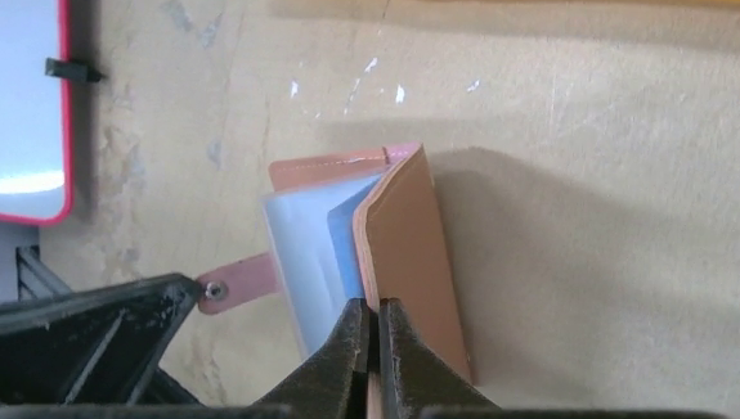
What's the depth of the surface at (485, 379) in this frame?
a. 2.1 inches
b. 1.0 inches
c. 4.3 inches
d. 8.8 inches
d. 8.8 inches
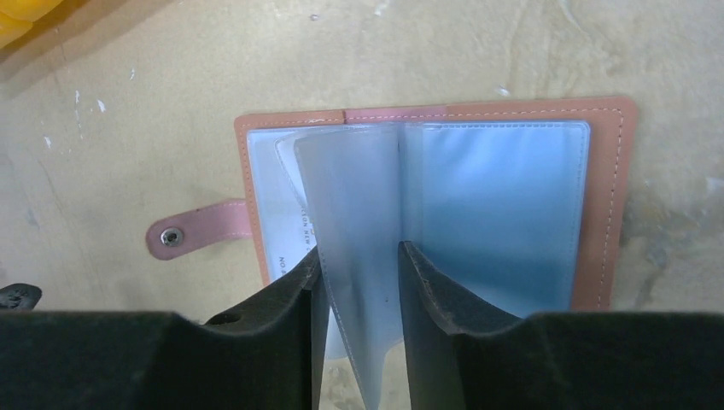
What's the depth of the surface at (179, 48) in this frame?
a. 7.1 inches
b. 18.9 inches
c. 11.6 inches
a. 7.1 inches
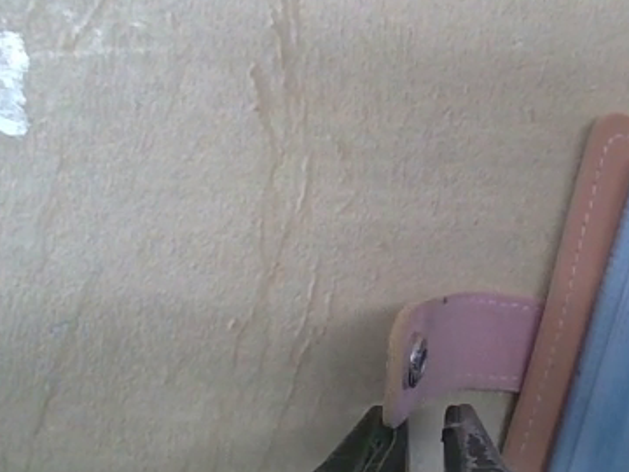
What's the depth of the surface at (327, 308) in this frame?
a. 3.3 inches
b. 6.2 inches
b. 6.2 inches
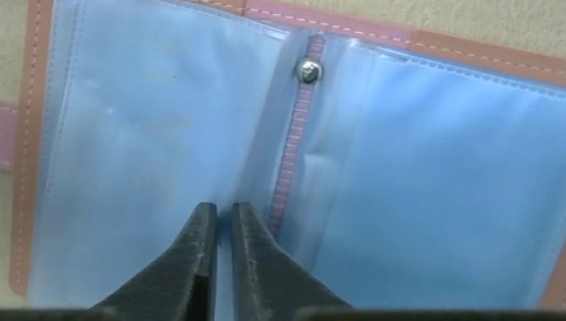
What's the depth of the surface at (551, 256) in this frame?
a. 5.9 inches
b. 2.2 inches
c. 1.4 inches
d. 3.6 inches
a. 5.9 inches
